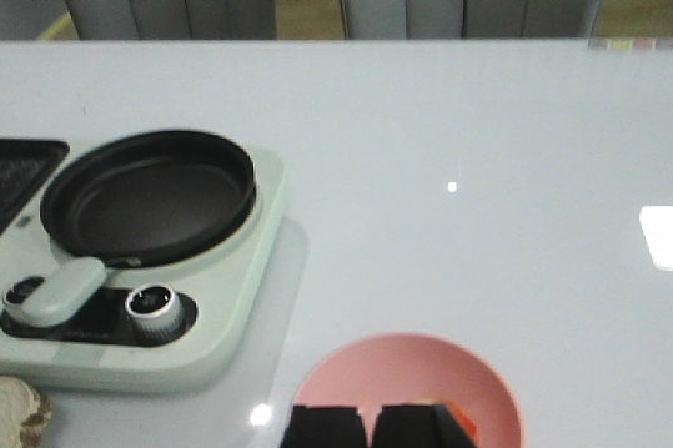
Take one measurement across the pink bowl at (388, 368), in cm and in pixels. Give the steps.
Actual span ~ 12.6 cm
Opposite edges: (316, 365), (520, 421)
Apparent span = sqrt((520 - 316)**2 + (421 - 365)**2) = 212 px
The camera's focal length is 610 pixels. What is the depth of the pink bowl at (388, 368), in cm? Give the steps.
Distance from the camera = focal length * actual span / apparent span = 610 * 12.6 / 212 = 36.3 cm
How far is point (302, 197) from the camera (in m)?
0.596
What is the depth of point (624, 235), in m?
0.540
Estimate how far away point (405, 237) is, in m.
0.551
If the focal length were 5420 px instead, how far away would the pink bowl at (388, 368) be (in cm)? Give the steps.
Distance from the camera = focal length * actual span / apparent span = 5420 * 12.6 / 212 = 322.1 cm
